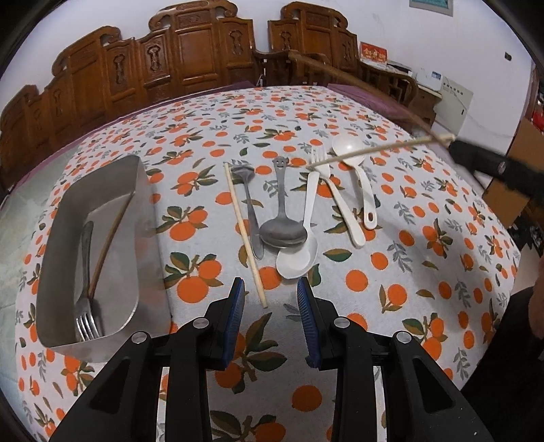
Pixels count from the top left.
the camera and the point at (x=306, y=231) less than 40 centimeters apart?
Yes.

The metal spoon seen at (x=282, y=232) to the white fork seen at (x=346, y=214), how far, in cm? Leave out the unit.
7.5

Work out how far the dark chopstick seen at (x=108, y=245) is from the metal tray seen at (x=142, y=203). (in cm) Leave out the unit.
7.2

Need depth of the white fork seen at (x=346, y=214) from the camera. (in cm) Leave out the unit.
20.4

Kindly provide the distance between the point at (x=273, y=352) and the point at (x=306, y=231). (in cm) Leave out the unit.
10.7

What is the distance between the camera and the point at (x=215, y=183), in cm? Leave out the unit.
24.2

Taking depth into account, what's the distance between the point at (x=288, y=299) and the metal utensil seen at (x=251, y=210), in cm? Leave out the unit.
10.0

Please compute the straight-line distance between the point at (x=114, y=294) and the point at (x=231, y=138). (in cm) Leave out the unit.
28.3

